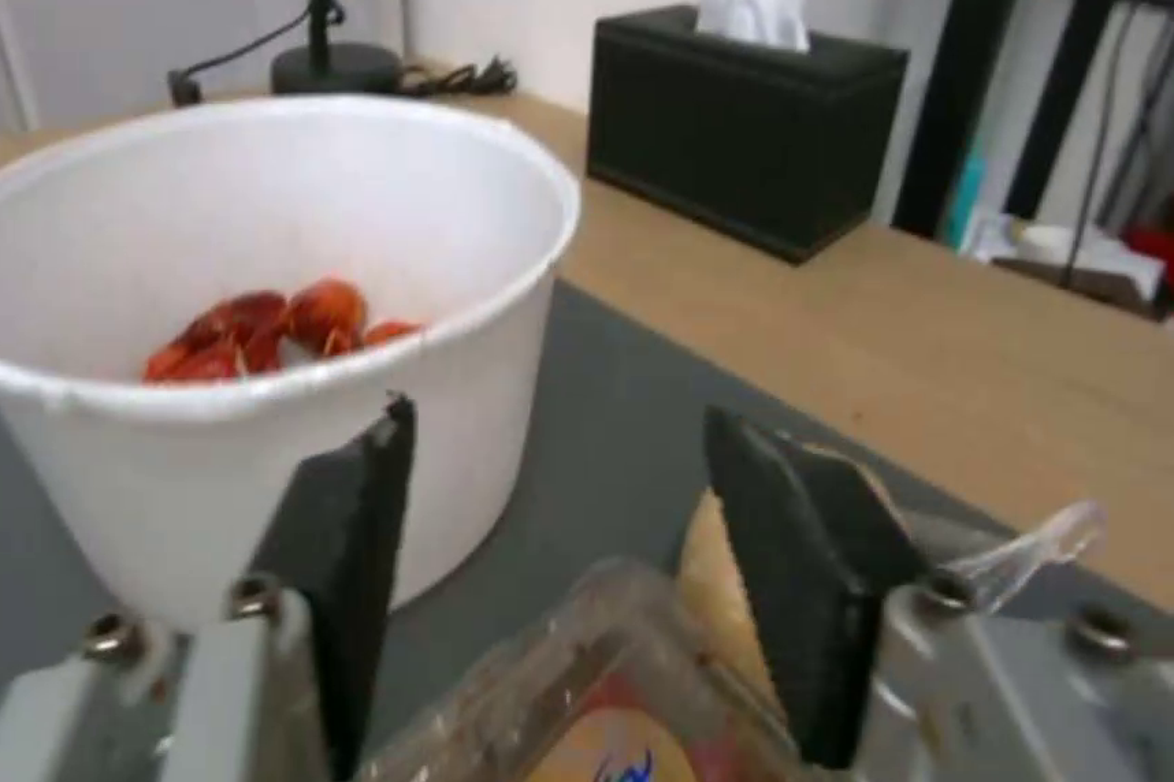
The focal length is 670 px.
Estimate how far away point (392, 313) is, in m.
0.364
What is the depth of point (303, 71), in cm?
63.5
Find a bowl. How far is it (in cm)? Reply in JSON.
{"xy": [81, 253], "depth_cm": 28.4}
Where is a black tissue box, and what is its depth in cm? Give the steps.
Pixel: (757, 141)
Opposite edges: (591, 102), (881, 163)
Span in pixels = sqrt((881 - 591)^2 + (163 - 102)^2) = 296 px
True span ≈ 23.8 cm
Depth = focal length * true span / span in pixels = 670 * 23.8 / 296 = 53.9 cm
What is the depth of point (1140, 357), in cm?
39.5
